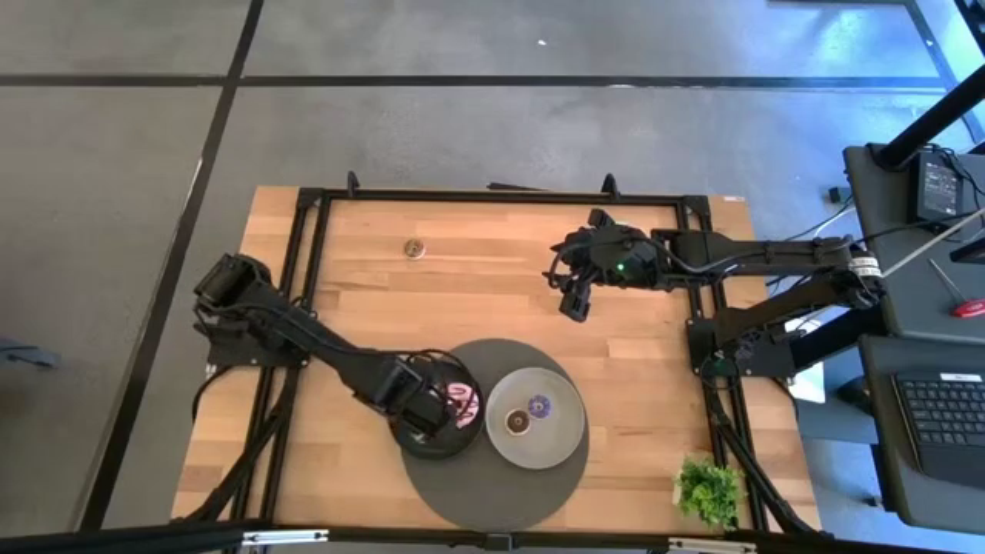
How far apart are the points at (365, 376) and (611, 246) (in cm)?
37.9
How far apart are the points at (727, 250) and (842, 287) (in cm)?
17.1
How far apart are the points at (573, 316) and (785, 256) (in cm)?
30.0
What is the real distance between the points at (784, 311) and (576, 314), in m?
0.353
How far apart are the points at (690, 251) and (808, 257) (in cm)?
15.4
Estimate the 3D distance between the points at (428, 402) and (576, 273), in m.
0.288
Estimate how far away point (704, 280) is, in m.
0.658
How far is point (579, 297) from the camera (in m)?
0.758
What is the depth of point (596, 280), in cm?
76.6
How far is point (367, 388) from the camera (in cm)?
67.5
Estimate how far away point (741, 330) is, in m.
0.889
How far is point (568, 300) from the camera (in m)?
0.755
